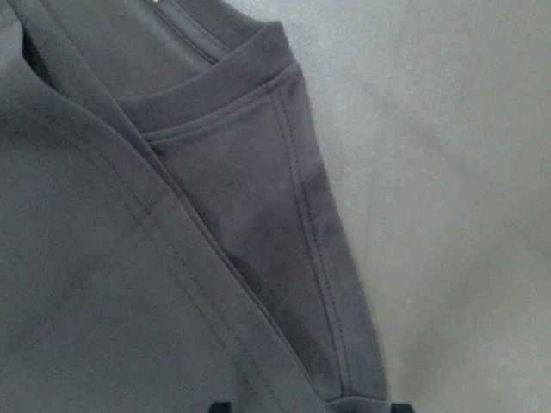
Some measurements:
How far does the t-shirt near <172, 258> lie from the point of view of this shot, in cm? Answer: It's 16.3cm away.
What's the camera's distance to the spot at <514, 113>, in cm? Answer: Somewhere near 15.0cm.
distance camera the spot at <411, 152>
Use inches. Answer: It's roughly 6.1in from the lens.
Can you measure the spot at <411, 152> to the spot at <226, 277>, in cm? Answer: My estimate is 8.8cm.
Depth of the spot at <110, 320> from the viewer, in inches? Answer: Looks like 6.5in.
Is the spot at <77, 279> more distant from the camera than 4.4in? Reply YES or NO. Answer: YES
